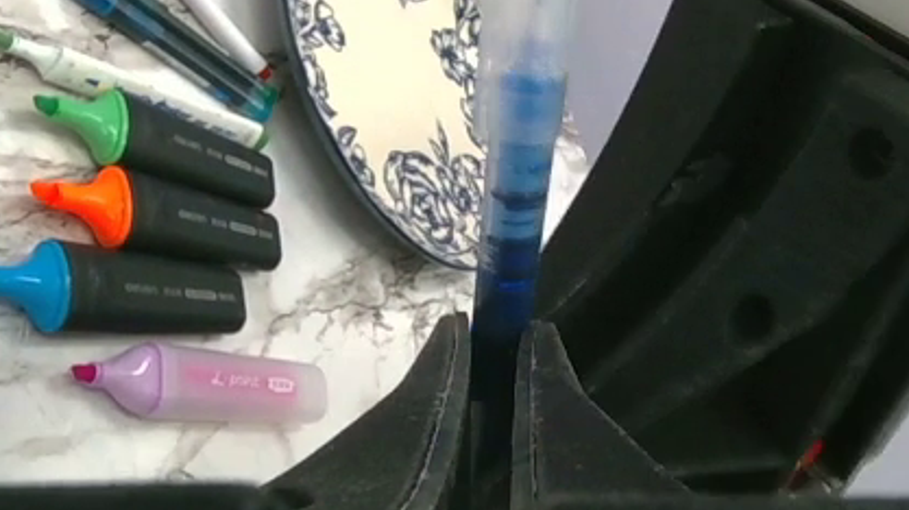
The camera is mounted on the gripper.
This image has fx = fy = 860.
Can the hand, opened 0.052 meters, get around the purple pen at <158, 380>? yes
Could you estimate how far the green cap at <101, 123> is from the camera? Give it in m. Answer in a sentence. It's 0.269 meters away.
